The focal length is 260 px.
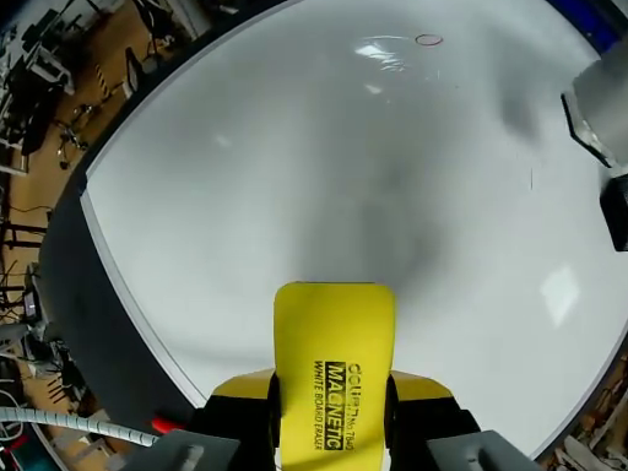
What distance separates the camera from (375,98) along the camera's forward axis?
7.15 inches

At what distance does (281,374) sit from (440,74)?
253 millimetres

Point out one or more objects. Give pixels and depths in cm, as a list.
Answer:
- flat yellow rectangular eraser [336,379]: 8.5 cm

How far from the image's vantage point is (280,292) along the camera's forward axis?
3.72 inches

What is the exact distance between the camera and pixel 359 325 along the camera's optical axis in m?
0.089

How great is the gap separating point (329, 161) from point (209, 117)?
115 millimetres

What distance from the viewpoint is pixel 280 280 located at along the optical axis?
0.570 feet

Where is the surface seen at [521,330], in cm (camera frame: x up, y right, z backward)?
(-7.3, 16.9, -14.9)

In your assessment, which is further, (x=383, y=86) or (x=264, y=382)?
(x=383, y=86)

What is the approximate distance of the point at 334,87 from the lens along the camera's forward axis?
0.186 m

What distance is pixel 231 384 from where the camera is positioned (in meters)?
0.077

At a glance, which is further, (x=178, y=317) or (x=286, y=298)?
(x=178, y=317)

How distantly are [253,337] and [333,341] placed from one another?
10.3 centimetres

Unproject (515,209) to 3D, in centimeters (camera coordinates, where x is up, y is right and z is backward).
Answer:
(2.6, 16.0, -16.1)

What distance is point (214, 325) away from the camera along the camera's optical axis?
17.5cm

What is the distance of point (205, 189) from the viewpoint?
7.36 inches

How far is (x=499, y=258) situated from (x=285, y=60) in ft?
0.800
